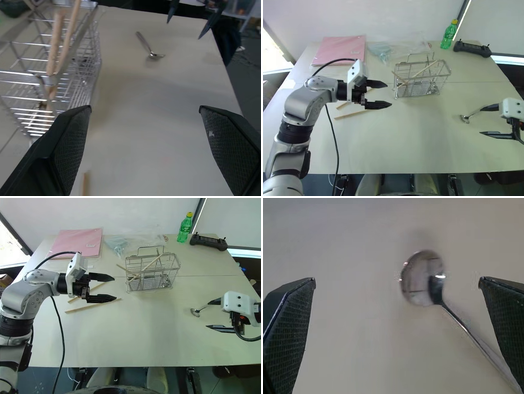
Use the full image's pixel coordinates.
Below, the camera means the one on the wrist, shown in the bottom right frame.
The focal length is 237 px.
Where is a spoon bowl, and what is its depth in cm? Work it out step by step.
Position in the image: (422, 278)
Endpoints: (422, 305), (423, 250)
Apparent span = sqrt((423 - 422)**2 + (305 - 250)**2) = 55 px
Physical span ~ 4.7 cm
Depth = focal length * physical span / apparent span = 237 * 4.7 / 55 = 20.3 cm
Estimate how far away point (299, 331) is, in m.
0.082
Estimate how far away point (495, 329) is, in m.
0.090
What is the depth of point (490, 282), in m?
0.095
